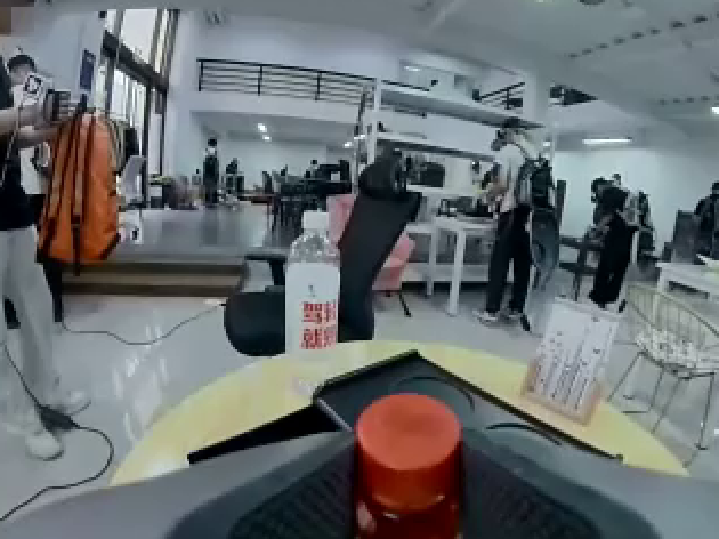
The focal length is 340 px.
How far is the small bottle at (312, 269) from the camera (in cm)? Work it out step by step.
Actual size ~ 16.1 cm
Edges: (312, 213), (312, 350)
Size in pixels = 350 - 213 = 137 px
Depth = focal length * actual size / size in pixels = 340 * 16.1 / 137 = 40.0 cm
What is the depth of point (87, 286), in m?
2.101
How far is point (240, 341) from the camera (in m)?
1.129
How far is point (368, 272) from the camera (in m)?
1.338
